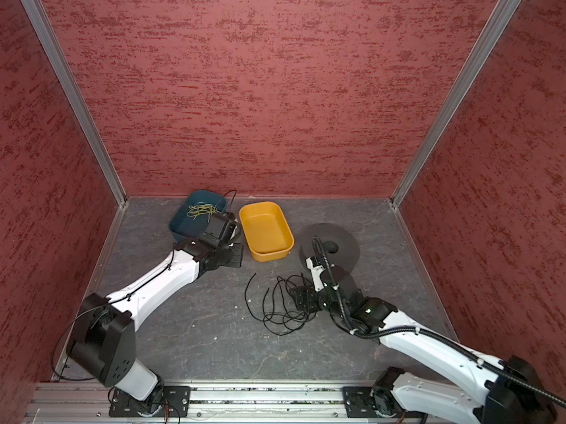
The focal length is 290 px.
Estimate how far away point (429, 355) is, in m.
0.490
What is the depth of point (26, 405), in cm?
74.9
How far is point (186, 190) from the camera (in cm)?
123.5
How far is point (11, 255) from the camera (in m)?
0.690
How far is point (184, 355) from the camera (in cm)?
83.9
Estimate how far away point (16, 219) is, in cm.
70.4
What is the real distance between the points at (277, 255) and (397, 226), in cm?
55.4
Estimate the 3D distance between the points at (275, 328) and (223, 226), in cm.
41.8
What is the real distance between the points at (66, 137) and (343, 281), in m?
0.917
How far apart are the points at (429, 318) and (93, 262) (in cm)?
118.3
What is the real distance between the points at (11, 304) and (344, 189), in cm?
118.2
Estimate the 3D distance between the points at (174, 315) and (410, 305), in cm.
76.8
